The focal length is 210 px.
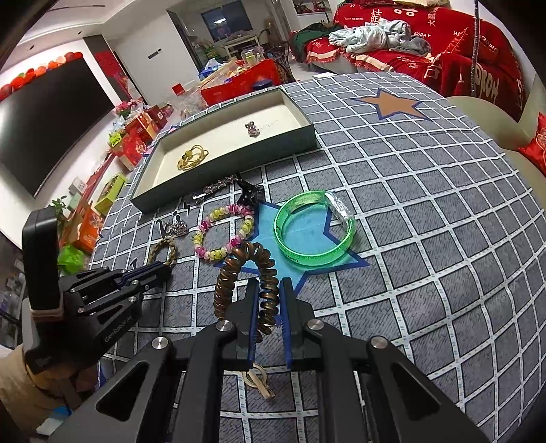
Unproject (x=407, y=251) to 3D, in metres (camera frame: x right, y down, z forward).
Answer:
(0.120, 0.016, 0.150)

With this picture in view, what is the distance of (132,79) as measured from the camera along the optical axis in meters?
2.881

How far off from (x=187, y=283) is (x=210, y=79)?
1.176 meters

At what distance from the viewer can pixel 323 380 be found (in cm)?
4.9

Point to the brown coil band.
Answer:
(245, 273)

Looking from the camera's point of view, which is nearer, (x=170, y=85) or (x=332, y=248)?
(x=332, y=248)

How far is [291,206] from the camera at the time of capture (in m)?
0.206

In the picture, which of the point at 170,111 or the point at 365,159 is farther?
the point at 170,111

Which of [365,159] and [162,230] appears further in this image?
[162,230]

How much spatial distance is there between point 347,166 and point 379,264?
12.4 centimetres

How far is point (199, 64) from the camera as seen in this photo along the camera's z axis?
3.531 meters

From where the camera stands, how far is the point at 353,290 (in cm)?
15.0

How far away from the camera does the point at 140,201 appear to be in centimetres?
27.9

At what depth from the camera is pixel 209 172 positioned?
0.873 ft

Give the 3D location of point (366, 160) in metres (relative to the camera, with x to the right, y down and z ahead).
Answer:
(0.118, -0.087, 0.221)

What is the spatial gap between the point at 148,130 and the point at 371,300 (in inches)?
111.60

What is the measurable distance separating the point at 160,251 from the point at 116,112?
10.819 feet

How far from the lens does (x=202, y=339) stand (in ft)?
0.216
